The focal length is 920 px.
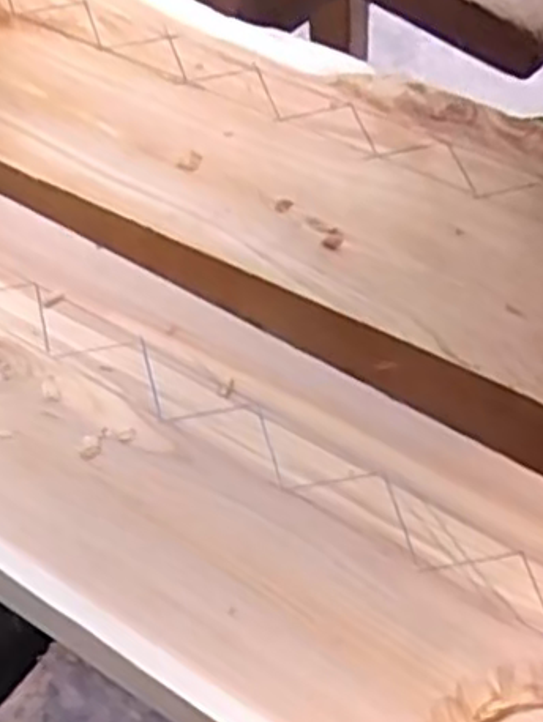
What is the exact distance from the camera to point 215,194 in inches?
13.76

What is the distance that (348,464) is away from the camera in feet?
0.940

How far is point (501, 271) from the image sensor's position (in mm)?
341

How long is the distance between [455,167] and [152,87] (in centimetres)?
12.5

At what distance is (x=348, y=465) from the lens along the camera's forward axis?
0.286m

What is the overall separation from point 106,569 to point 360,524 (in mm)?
77

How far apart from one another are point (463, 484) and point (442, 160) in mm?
140

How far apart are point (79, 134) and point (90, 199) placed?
3.5cm

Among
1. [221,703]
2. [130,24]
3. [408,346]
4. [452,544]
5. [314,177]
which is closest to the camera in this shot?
[221,703]

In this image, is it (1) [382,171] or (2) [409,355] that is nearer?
(2) [409,355]

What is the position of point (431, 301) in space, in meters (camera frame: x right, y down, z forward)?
(0.055, -0.020, 0.330)

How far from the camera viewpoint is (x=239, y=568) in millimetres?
268

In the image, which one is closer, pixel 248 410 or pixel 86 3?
pixel 248 410

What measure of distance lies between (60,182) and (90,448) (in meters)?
0.118

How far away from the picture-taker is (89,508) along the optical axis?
0.276 m

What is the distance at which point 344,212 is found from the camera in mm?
349

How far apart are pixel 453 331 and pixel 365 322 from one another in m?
0.030

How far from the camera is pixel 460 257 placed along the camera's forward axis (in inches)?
13.52

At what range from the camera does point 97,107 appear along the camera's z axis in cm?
37.4

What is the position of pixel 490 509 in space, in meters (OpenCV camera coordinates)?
(0.065, 0.045, 0.282)

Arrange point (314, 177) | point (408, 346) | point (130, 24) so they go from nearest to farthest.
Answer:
point (408, 346) < point (314, 177) < point (130, 24)

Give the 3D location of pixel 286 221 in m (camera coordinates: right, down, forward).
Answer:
(0.005, -0.051, 0.346)

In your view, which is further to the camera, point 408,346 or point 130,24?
point 130,24
